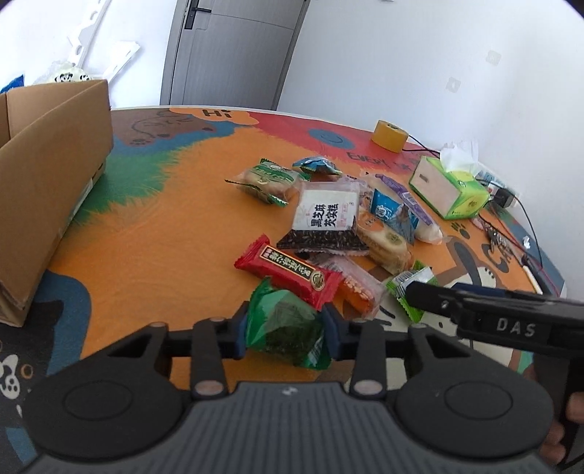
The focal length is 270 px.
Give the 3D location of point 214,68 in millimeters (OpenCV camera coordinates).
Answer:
(-497, -1173, 1484)

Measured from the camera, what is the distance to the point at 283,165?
1.108ft

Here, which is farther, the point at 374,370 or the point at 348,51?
the point at 348,51

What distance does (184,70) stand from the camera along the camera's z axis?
4.624ft

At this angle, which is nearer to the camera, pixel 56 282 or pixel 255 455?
pixel 255 455

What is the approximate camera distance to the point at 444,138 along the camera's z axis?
78.9cm

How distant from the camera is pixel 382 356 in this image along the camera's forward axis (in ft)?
0.244

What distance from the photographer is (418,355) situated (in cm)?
7.4

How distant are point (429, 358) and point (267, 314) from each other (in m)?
0.080

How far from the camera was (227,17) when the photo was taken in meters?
1.246

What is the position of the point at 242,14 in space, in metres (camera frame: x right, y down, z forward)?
(-0.299, -1.485, 1.264)

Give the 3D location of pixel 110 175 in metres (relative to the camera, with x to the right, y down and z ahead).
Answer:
(-0.185, -0.071, 0.232)

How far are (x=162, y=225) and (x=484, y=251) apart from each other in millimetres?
426

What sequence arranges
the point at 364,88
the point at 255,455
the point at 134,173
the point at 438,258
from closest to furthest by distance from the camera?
1. the point at 255,455
2. the point at 134,173
3. the point at 438,258
4. the point at 364,88

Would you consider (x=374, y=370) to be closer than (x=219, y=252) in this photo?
Yes

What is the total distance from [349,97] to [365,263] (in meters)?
1.231

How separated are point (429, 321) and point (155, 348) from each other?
210 mm

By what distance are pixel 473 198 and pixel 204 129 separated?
431 millimetres

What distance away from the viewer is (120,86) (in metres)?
1.263

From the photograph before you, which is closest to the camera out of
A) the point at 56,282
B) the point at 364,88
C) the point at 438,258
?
the point at 56,282

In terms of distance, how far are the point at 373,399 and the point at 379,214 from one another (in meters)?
0.220

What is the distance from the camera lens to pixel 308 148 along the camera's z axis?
0.408 m

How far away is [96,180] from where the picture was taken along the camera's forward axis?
21.2cm
